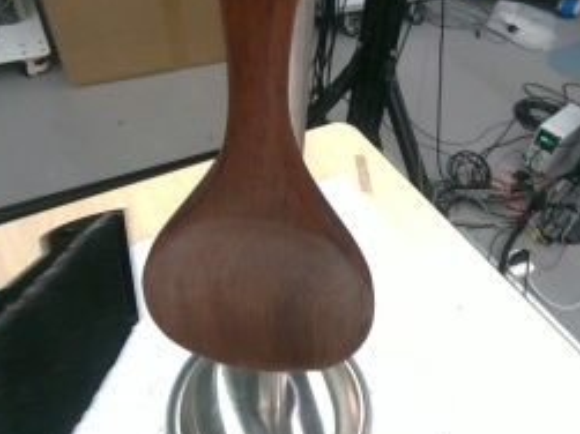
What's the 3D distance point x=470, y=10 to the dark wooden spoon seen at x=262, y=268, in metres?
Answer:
2.59 m
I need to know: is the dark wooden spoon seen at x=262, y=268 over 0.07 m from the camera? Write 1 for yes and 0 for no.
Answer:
1
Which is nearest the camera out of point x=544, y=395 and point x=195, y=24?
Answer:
Point x=544, y=395
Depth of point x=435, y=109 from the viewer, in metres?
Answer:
1.79 m
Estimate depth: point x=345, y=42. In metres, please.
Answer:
2.13 m
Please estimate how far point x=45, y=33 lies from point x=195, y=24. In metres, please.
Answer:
0.58 m
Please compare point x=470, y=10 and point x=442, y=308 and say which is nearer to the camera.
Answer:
Point x=442, y=308
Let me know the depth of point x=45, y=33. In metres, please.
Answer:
1.86 m
